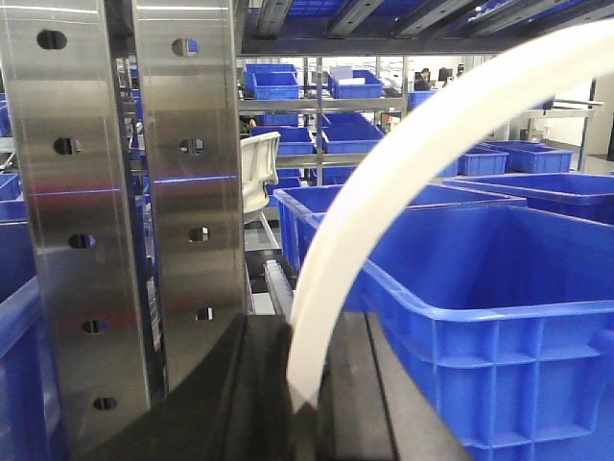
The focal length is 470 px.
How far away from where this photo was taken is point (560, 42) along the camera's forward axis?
84 millimetres

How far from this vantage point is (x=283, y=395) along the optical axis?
0.09 metres

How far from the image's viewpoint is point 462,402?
269 mm

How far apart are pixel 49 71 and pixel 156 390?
0.590 feet

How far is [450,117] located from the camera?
78mm

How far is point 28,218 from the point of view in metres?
0.23

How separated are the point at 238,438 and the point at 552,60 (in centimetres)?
8.1

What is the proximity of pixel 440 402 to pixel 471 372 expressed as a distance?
0.081 feet

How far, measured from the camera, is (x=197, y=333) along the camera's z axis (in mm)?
268

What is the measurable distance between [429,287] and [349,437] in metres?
0.65

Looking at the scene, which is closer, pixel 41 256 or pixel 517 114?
pixel 517 114

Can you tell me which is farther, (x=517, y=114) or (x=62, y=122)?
(x=62, y=122)

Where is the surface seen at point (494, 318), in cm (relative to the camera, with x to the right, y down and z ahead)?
(10.4, 5.7, 25.4)

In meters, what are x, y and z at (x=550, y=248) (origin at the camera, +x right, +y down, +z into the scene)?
(0.310, 0.045, 0.589)

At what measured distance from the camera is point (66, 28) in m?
0.21

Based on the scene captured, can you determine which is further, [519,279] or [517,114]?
[519,279]

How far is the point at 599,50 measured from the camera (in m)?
0.08

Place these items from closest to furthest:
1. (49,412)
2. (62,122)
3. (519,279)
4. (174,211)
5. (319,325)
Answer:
1. (319,325)
2. (62,122)
3. (174,211)
4. (49,412)
5. (519,279)

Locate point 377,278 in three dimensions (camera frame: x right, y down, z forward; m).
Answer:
(0.057, 0.047, 0.338)

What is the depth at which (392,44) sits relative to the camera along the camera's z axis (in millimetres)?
996

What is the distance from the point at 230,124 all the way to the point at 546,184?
115.6 centimetres

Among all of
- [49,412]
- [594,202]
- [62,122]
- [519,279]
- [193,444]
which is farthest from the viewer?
[594,202]

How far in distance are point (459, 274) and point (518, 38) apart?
0.62 m
